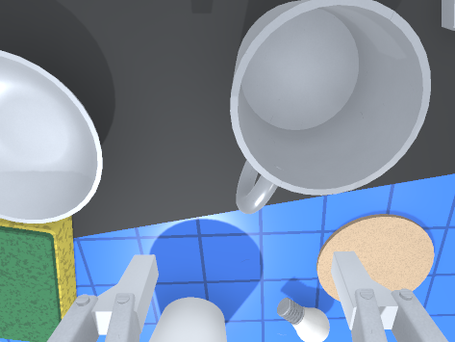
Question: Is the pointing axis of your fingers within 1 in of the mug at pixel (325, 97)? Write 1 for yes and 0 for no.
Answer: 0

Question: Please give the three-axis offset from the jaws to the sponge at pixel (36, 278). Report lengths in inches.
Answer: left 5.9, down 2.8 and forward 2.6

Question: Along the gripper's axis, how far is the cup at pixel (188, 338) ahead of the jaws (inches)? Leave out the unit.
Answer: 2.0

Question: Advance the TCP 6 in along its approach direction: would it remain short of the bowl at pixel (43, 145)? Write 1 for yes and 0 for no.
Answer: 0

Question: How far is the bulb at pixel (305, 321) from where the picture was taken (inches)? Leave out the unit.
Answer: 11.2

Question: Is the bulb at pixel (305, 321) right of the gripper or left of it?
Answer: right

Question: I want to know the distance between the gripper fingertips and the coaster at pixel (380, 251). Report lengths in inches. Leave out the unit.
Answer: 6.4

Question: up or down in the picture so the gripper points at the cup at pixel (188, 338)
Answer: down

